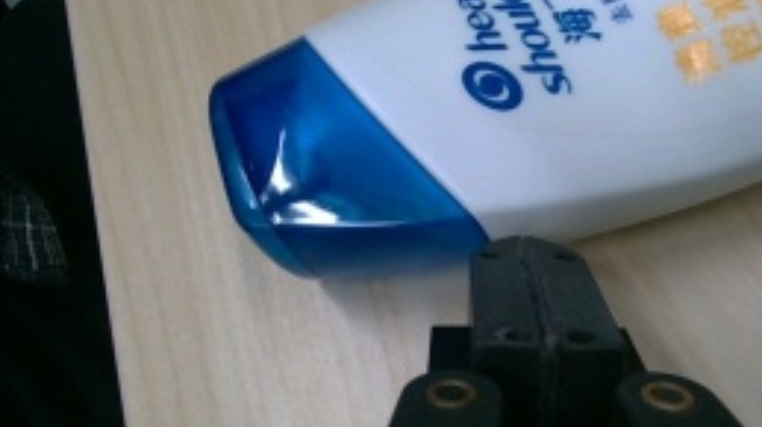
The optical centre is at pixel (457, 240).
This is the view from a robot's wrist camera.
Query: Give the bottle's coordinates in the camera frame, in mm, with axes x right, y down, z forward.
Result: (41, -35, 105)
